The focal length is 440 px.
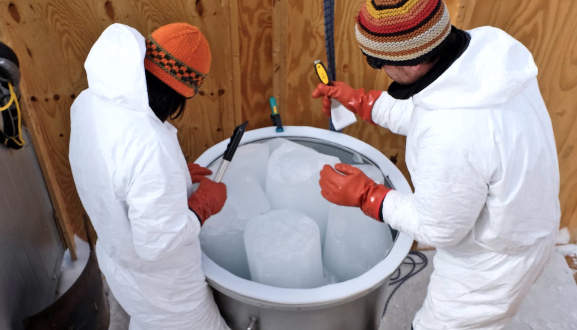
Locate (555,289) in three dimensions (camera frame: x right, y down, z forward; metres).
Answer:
(1.13, 0.52, 1.86)

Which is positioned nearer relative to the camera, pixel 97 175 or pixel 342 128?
pixel 97 175

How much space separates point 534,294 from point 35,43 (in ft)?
6.84

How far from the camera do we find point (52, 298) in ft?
5.30

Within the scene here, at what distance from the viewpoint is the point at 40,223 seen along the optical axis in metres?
1.55

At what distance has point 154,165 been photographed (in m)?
0.96

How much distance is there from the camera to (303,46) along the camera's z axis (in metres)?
1.54

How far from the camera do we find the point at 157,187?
0.96 m

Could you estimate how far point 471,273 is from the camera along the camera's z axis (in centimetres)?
115

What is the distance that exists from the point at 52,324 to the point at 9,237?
29 centimetres

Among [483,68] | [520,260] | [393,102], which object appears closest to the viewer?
[483,68]

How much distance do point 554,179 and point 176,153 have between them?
900 mm

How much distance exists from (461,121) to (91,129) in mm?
815

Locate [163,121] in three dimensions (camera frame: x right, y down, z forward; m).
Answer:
(-0.30, -0.11, 1.07)

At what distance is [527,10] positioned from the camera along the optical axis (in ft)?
4.62

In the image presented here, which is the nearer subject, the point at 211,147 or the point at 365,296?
the point at 365,296

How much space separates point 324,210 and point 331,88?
0.40m

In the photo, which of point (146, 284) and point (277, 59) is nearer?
point (146, 284)

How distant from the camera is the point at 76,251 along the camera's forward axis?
5.94 feet

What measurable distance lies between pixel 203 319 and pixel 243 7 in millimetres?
989

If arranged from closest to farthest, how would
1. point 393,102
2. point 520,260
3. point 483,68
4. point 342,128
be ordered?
point 483,68, point 520,260, point 393,102, point 342,128

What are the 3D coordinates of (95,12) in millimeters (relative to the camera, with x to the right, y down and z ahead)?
(-592, -466, 1351)

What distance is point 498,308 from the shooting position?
1179mm
